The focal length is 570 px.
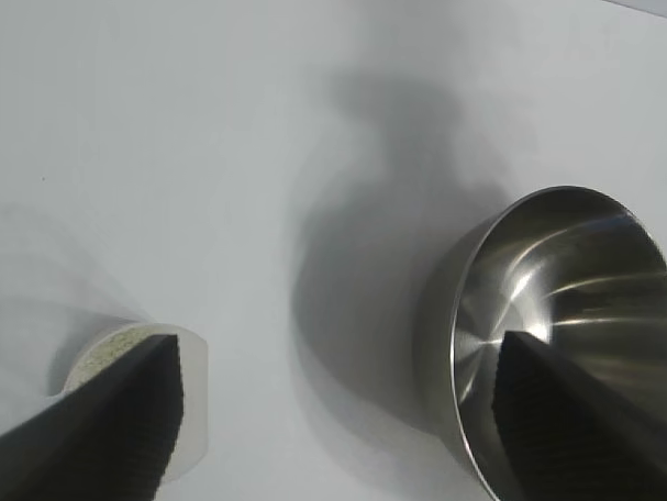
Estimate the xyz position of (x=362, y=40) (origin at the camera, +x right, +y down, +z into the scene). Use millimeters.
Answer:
(22, -161, 426)

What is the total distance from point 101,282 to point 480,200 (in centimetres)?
29.5

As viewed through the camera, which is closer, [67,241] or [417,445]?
[67,241]

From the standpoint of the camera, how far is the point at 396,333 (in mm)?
417

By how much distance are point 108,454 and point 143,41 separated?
1.045 feet

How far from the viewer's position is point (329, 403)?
15.43 inches

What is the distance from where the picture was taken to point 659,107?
22.94 inches

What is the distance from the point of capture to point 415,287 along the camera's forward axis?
42.9cm

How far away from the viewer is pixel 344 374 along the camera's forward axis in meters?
0.398

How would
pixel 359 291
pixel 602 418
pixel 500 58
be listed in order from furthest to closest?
pixel 500 58 > pixel 359 291 > pixel 602 418

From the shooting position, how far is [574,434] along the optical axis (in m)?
0.087

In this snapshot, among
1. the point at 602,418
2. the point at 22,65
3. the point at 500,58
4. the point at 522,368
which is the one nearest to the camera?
the point at 602,418

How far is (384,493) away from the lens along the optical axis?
0.408 m

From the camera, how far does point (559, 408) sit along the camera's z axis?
92 millimetres

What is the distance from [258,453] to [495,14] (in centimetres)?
40.7

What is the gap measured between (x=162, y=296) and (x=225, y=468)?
0.380ft

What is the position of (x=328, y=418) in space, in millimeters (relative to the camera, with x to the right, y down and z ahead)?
(-4, 115, 391)

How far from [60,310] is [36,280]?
0.068ft

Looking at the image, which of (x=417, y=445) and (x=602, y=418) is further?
(x=417, y=445)

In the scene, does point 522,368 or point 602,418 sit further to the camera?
point 522,368

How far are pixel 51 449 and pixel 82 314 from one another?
0.275 meters

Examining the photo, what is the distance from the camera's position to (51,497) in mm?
69

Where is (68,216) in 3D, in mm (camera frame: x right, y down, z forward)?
(-151, -19, 325)
